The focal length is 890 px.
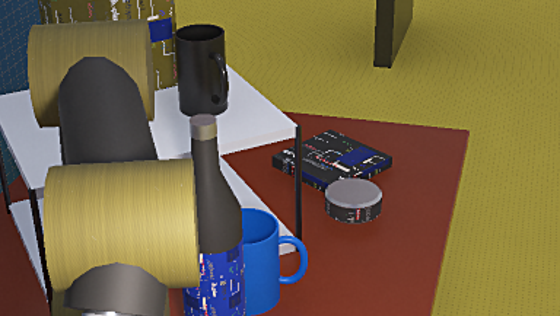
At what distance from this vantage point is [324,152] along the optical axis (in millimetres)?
1489

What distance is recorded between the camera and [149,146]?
2.466 feet

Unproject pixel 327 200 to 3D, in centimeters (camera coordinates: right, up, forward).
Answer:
(7.0, -6.3, 133.9)

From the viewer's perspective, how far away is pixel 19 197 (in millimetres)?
1414

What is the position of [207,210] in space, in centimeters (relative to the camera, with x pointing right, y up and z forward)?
(-8.0, -5.8, 98.7)

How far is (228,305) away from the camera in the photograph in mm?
1047

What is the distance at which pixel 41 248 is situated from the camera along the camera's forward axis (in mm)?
1081

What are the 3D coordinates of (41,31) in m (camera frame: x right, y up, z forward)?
(-0.230, 0.122, 0.852)

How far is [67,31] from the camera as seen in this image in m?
0.851

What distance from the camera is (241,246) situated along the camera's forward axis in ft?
3.392

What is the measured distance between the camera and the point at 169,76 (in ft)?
4.230

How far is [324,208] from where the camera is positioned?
1372 mm
